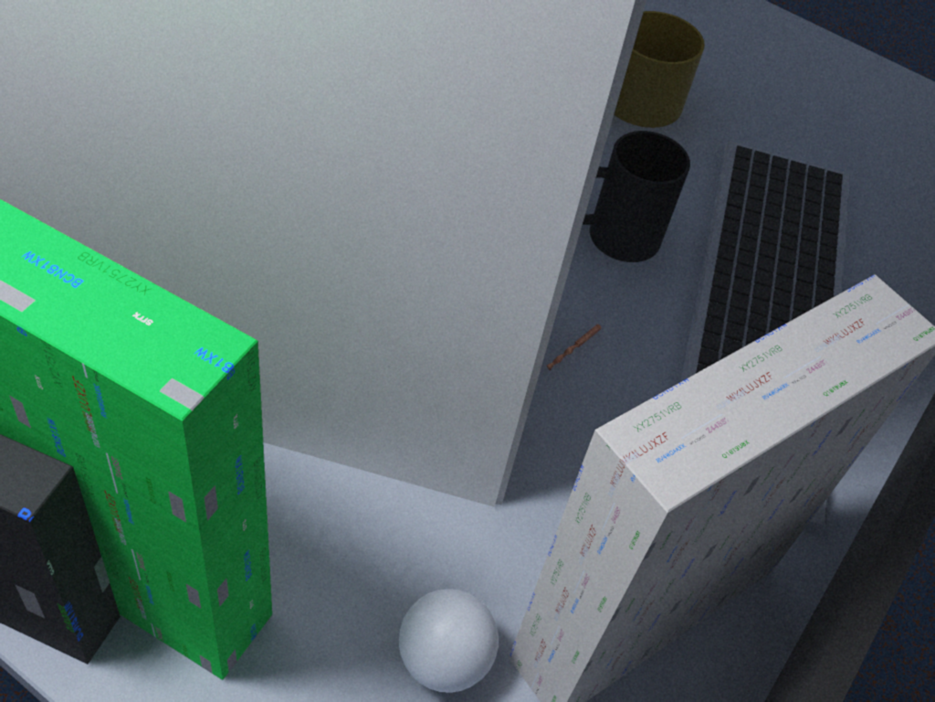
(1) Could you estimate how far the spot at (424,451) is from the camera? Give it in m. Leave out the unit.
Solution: 0.785
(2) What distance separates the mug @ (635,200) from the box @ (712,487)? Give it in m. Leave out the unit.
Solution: 0.471
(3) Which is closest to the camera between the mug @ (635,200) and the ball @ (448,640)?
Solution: ball
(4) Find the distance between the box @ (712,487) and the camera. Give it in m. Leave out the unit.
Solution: 0.516
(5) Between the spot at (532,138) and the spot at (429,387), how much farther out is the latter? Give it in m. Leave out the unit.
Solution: 0.180
